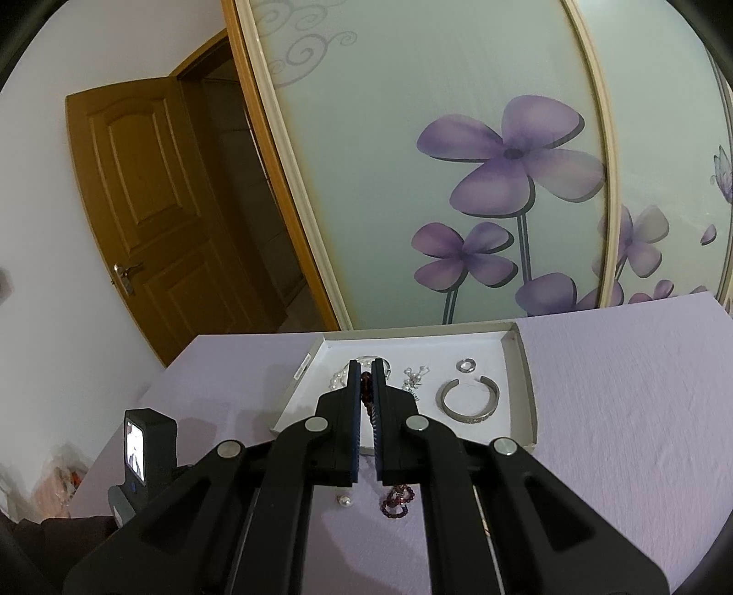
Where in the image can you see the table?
[375,543]

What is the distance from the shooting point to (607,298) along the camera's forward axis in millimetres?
602

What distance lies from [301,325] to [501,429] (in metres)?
1.953

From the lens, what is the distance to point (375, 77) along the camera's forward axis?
1.643 feet

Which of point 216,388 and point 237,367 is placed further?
point 237,367

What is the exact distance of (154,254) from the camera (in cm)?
113.1

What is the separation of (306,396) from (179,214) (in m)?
1.446

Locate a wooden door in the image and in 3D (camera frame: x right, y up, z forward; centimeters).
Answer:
[147,202], at (-111.8, 48.7, 106.4)

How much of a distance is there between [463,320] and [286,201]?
60.2 centimetres

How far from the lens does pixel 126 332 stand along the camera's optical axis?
3.230ft

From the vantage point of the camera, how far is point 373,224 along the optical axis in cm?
70.8

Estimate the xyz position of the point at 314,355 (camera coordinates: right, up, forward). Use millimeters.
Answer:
(-78, -88, 415)

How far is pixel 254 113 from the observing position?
580 millimetres

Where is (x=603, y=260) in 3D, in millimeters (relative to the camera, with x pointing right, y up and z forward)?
(653, 102, 566)

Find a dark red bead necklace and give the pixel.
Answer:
(367,389)

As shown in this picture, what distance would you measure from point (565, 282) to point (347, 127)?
2.295ft

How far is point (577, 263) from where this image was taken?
1.972 ft

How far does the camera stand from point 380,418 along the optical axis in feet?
0.291

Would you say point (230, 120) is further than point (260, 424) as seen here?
Yes

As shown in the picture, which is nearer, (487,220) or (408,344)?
(408,344)
